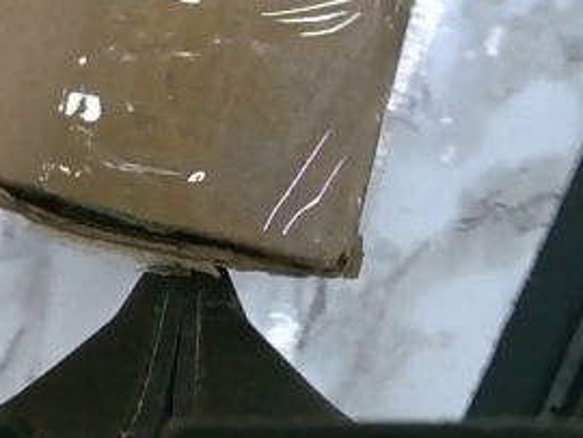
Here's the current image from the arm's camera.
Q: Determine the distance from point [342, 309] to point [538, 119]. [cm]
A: about 10.4cm
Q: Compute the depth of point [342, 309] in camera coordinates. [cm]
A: about 30.8cm
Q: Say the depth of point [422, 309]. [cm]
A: about 31.4cm
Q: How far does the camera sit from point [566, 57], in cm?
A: about 32.7cm
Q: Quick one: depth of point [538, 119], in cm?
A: about 32.5cm
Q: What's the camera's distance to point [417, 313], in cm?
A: about 31.4cm
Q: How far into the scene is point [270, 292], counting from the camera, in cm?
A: about 30.2cm
